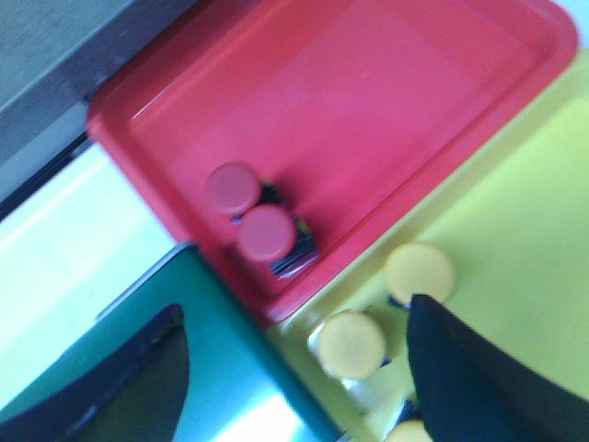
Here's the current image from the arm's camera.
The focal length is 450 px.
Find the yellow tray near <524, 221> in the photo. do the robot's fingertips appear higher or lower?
Lower
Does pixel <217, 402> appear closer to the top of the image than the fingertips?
No
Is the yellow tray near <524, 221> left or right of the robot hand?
Right
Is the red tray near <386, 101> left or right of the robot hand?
Right
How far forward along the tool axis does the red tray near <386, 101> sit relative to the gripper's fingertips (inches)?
10.8in
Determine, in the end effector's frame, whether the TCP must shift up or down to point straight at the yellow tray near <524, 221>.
Down
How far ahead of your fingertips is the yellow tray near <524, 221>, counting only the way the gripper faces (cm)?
20.1cm
